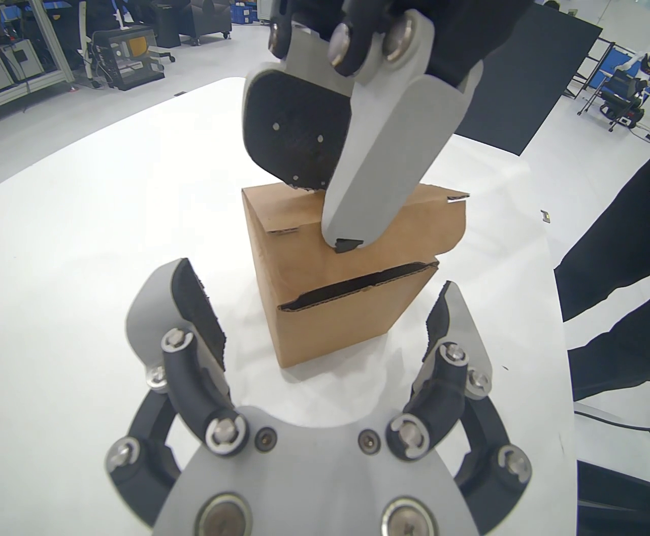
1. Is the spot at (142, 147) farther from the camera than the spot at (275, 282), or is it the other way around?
spot at (142, 147)
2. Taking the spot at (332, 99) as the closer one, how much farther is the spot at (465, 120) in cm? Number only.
73.8
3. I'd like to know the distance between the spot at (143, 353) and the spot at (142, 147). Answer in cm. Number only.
34.3
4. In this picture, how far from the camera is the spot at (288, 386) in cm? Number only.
15.3
